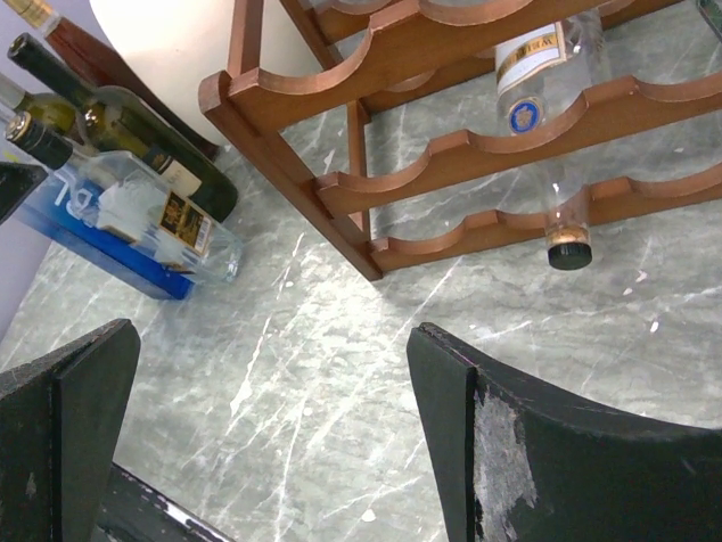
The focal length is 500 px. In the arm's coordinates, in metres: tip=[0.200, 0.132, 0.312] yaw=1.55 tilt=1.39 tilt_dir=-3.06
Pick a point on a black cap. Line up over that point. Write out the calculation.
Black cap: at (568, 255)
Going straight down, the gripper lands at: (478, 458)
Gap right in the picture ≈ 0.096 m
Gap up in the picture ≈ 0.126 m
Picture right, in the arm's axes = (cos(yaw), sin(yaw)) = (cos(1.55), sin(1.55)) = (0.021, 1.000)
Picture up, in the arm's axes = (-sin(yaw), cos(yaw)) = (-1.000, 0.021)
Move = gap right * picture right + gap up * picture up = 0.096 * (0.021, 1.000) + 0.126 * (-1.000, 0.021) = (-0.124, 0.099) m
Goal = tip + move = (0.200, 0.132) + (-0.124, 0.099) = (0.076, 0.231) m
Length of the move = sqrt((-0.124)^2 + 0.099^2) = 0.159 m
Lined up to begin with (within 0.02 m)? 0.159 >= 0.02, so no
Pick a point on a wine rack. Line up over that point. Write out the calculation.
Wine rack: at (418, 56)
Going straight down, the gripper lands at: (478, 458)
Gap right in the picture ≈ 0.045 m (measured in the arm's xy plane; from this camera angle, the point appears left of the landing spot)
Gap up in the picture ≈ 0.170 m
Picture right, in the arm's axes = (cos(yaw), sin(yaw)) = (cos(1.55), sin(1.55)) = (0.021, 1.000)
Picture up, in the arm's axes = (-sin(yaw), cos(yaw)) = (-1.000, 0.021)
Move = gap right * picture right + gap up * picture up = 0.045 * (0.021, 1.000) + 0.170 * (-1.000, 0.021) = (-0.169, 0.049) m
Goal = tip + move = (0.200, 0.132) + (-0.169, 0.049) = (0.031, 0.181) m
Length of the move = sqrt((-0.169)^2 + 0.049^2) = 0.176 m
Lined up to begin with (within 0.02 m)? 0.176 >= 0.02, so no
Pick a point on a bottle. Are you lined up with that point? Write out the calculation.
Bottle: at (123, 125)
Going straight down, the gripper lands at: (478, 458)
Gap right in the picture ≈ -0.262 m
Gap up in the picture ≈ 0.318 m
Picture right, in the arm's axes = (cos(yaw), sin(yaw)) = (cos(1.55), sin(1.55)) = (0.021, 1.000)
Picture up, in the arm's axes = (-sin(yaw), cos(yaw)) = (-1.000, 0.021)
Move = gap right * picture right + gap up * picture up = -0.262 * (0.021, 1.000) + 0.318 * (-1.000, 0.021) = (-0.324, -0.255) m
Goal = tip + move = (0.200, 0.132) + (-0.324, -0.255) = (-0.124, -0.123) m
Length of the move = sqrt((-0.324)^2 + (-0.255)^2) = 0.412 m
Lined up (within 0.02 m)? 0.412 >= 0.02, so no
